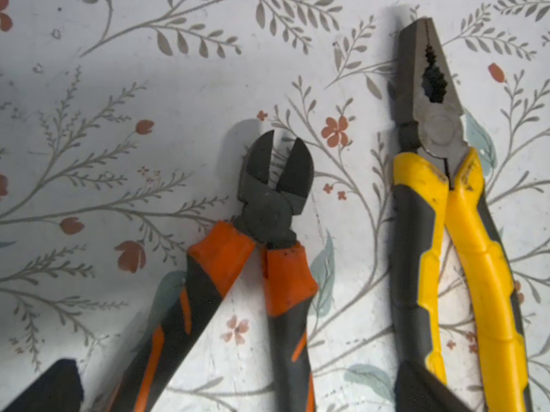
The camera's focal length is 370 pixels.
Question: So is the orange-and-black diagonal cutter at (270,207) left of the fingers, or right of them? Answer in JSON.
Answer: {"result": "right"}

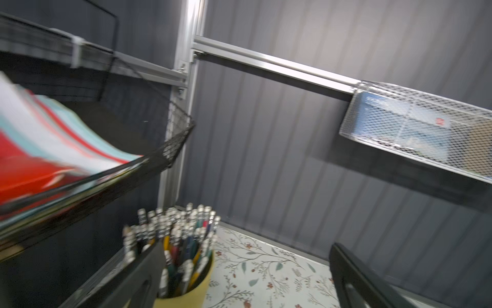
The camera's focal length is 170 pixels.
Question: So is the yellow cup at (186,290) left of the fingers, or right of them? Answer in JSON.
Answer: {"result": "left"}

